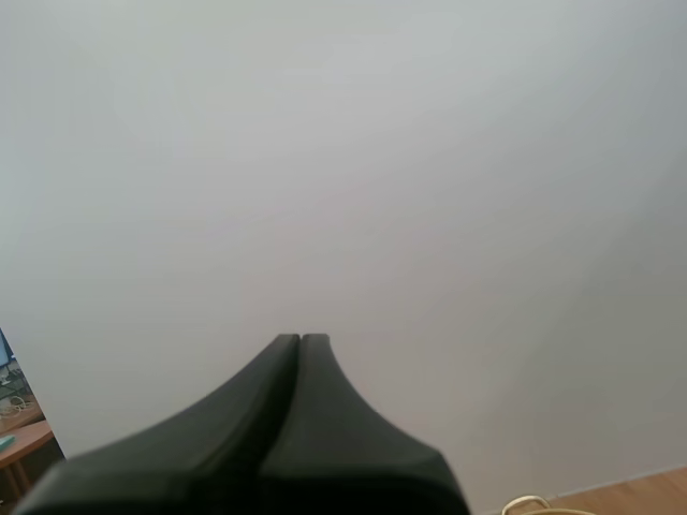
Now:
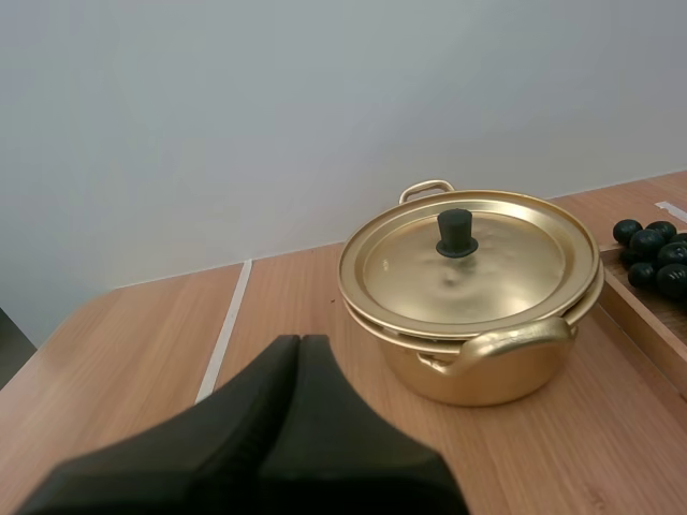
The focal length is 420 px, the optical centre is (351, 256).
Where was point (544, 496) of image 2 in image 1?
out of view
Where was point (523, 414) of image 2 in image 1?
out of view
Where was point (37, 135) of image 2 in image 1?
hidden
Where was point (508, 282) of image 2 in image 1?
out of view
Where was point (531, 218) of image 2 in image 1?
out of view
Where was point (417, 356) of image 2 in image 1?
out of view
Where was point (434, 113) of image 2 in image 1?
[517, 411]
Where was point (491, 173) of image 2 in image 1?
[579, 456]
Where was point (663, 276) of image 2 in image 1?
out of view
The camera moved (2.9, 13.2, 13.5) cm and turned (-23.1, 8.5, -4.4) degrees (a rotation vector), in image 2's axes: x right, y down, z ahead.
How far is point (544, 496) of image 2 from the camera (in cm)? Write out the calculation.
Same point in image 1: out of view, so can't triangulate
Depth by eye ~ 21.1 cm
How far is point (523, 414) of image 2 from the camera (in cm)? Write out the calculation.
Same point in image 1: out of view, so can't triangulate
Depth by eye ~ 25.3 cm
